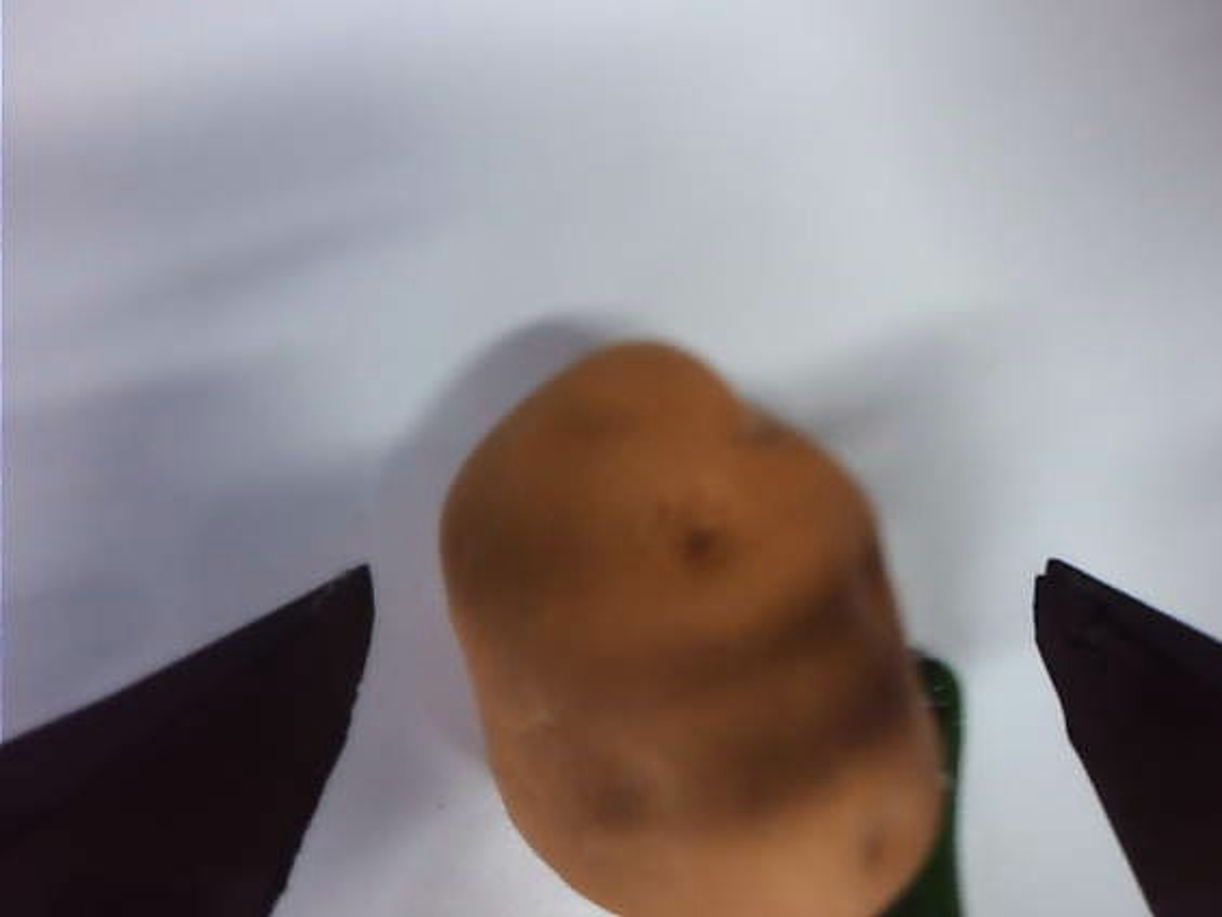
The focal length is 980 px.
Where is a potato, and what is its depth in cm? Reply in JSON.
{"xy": [682, 639], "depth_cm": 13.1}
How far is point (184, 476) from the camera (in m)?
0.17
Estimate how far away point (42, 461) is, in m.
0.17
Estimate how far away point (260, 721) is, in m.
0.09
